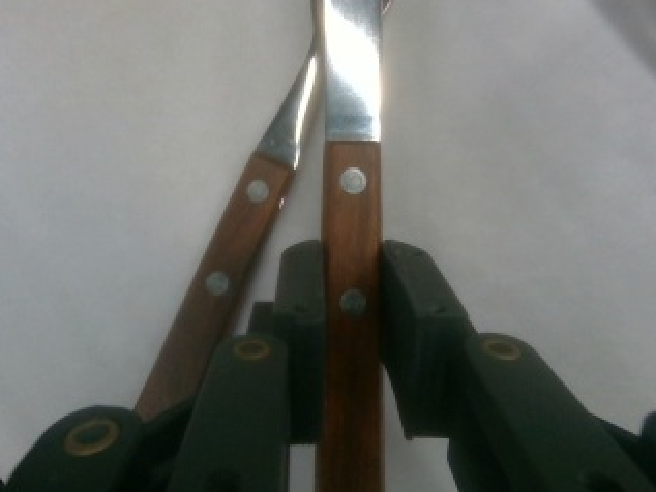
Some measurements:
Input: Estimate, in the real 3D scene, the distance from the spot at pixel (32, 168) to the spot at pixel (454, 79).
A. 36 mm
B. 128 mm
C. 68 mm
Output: B. 128 mm
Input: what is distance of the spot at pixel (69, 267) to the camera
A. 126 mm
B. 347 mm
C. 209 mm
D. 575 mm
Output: A. 126 mm
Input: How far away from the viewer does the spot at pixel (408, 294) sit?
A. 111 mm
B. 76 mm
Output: B. 76 mm
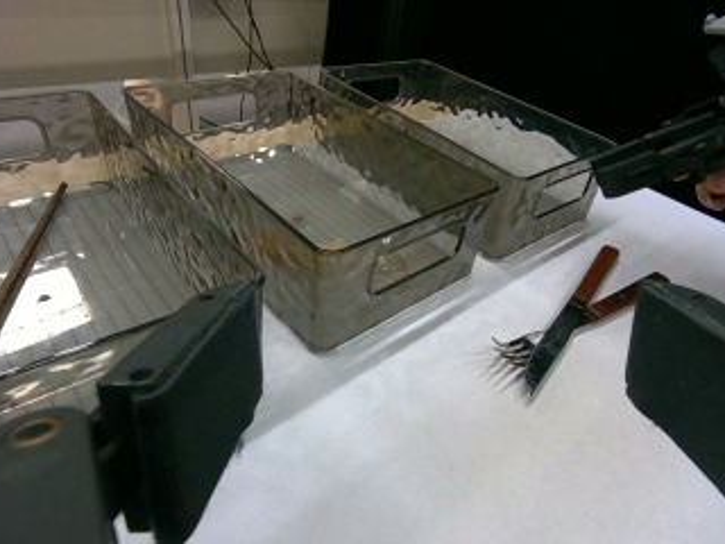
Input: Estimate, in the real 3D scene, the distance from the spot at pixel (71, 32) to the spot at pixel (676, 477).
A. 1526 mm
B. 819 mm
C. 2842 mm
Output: A. 1526 mm
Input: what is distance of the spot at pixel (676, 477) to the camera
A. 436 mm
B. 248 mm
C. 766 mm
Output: B. 248 mm
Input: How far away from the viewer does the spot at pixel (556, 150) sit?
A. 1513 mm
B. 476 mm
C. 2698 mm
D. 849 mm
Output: B. 476 mm
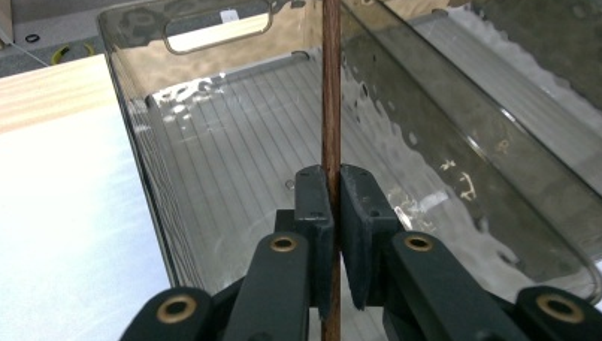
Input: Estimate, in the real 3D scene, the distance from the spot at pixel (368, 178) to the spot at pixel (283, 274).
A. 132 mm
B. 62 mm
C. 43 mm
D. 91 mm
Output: C. 43 mm
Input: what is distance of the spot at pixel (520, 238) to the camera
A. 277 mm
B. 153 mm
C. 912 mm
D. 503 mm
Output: B. 153 mm
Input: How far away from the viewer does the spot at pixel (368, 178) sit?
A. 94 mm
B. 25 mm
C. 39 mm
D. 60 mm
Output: A. 94 mm
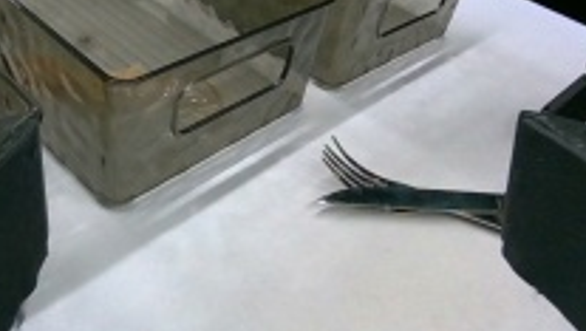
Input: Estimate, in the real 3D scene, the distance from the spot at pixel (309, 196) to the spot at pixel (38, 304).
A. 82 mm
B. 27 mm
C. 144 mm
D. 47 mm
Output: C. 144 mm
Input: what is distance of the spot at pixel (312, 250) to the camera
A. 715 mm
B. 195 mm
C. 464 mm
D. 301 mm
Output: D. 301 mm
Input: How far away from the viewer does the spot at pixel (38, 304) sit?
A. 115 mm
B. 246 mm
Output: B. 246 mm
